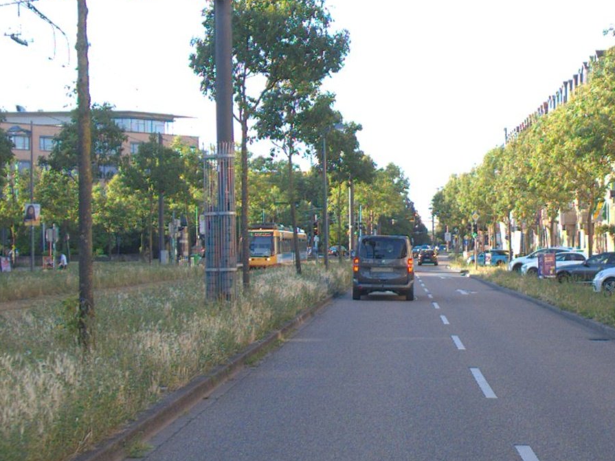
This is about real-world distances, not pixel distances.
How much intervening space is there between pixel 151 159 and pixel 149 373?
178 ft

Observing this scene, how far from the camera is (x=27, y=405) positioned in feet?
23.9

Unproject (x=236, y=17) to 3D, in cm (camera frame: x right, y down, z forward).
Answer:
(-152, -436, 2413)

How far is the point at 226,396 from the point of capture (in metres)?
11.6

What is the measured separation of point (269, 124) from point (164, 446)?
30767 millimetres

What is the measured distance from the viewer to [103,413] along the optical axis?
8.39m

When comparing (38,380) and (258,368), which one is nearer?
(38,380)

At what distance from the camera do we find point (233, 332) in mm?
14839

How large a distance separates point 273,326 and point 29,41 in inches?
313

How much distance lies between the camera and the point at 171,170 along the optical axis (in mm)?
64106

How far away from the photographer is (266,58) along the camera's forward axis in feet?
86.7

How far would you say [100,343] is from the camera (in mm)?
9801

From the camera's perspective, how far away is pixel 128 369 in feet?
31.3

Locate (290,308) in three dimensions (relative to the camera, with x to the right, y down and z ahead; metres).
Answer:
(-0.33, 1.51, 22.49)

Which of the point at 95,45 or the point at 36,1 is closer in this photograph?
the point at 95,45

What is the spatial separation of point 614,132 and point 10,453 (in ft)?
104

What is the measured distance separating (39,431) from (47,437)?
114 millimetres

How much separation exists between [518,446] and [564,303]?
782 inches

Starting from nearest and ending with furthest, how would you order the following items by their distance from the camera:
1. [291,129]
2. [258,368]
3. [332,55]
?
[258,368], [332,55], [291,129]

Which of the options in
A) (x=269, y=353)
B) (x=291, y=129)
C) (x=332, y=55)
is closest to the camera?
(x=269, y=353)

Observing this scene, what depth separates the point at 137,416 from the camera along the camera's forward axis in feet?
29.8

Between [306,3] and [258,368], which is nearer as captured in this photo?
[258,368]

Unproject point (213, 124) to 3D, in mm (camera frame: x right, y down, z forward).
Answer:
(-1582, -1709, 19021)
